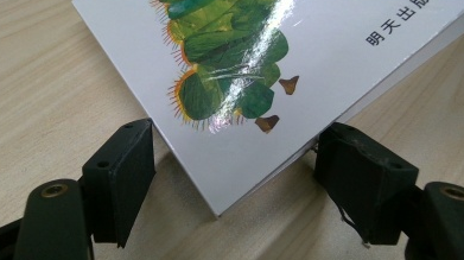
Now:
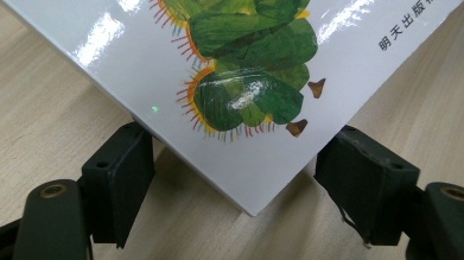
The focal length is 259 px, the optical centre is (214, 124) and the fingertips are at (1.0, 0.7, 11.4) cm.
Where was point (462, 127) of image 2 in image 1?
out of view
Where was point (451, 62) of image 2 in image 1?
out of view
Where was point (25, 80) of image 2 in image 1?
[68, 80]
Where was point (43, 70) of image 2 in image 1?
[85, 73]
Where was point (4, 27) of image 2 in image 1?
[62, 32]
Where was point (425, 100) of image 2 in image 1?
out of view
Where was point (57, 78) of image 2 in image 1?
[96, 83]
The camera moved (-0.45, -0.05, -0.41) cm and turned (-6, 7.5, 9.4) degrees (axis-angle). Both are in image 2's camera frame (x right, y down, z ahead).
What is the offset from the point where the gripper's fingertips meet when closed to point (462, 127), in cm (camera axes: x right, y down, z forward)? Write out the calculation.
Same point in image 1: out of view, so can't triangulate
Estimated depth ≈ 12.1 cm
Right of the camera = (x − centre x) × depth ÷ focal length = (462 − 214) × 12.1 ÷ 259 = 11.6 cm
Down from the camera = (y − centre y) × depth ÷ focal length = (127 − 124) × 12.1 ÷ 259 = 0.1 cm
Offset = (right, down, depth) − fingertips = (11.6, 0.1, 12.1) − (1.0, 0.7, 11.4) = (10.6, -0.6, 0.7) cm
Is that point where the fingertips would close? no
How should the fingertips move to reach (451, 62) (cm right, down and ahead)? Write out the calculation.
Same point in image 1: out of view, so can't triangulate
Estimated depth ≈ 13.5 cm
Right of the camera ≈ 12.5 cm
Down from the camera ≈ -3.3 cm
Offset = (right, down, depth) − fingertips = (12.5, -3.3, 13.5) − (1.0, 0.7, 11.4) = (11.5, -4.0, 2.1) cm
Is that point where the fingertips would close? no
